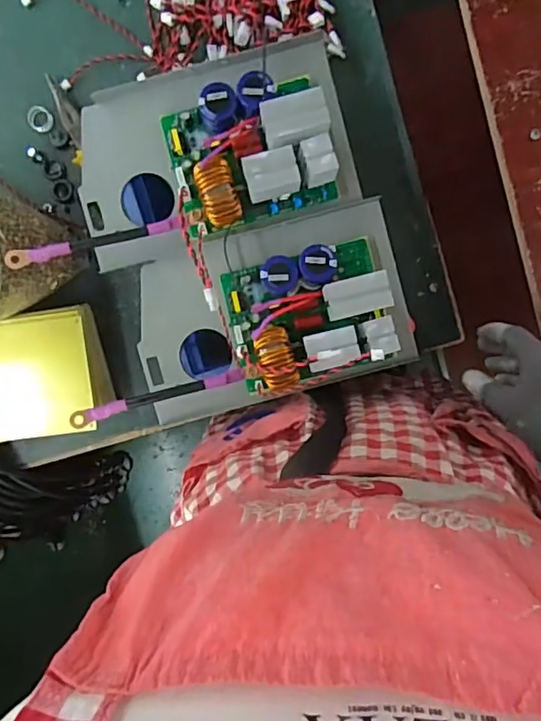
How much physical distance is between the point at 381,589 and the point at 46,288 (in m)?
0.499

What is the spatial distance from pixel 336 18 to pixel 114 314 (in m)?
0.419

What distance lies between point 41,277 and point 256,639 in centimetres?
48.4

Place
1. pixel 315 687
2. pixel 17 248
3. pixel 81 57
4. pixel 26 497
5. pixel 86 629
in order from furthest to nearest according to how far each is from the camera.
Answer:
pixel 26 497 → pixel 81 57 → pixel 17 248 → pixel 86 629 → pixel 315 687

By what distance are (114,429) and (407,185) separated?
0.440m

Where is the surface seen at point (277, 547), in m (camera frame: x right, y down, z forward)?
(0.003, 0.082, 0.241)

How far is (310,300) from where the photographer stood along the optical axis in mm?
526

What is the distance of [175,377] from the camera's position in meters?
0.568

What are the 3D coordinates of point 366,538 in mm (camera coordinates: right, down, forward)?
(44, 81, 249)

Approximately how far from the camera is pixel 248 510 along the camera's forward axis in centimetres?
27.5

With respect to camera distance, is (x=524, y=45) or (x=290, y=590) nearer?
(x=290, y=590)

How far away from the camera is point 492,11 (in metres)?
0.551

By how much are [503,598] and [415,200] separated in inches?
19.95

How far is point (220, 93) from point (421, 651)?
46.4 cm

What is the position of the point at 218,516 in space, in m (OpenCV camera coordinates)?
(-0.025, 0.077, 0.270)

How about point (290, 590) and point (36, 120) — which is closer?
point (290, 590)

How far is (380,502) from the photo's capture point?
0.268 meters

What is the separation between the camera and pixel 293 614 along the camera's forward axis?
21.6cm

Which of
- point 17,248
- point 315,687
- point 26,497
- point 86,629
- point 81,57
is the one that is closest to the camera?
point 315,687

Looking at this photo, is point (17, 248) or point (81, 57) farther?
point (81, 57)

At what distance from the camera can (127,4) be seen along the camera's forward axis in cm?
61.6

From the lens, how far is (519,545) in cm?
25.0

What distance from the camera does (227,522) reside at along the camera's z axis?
0.267 metres
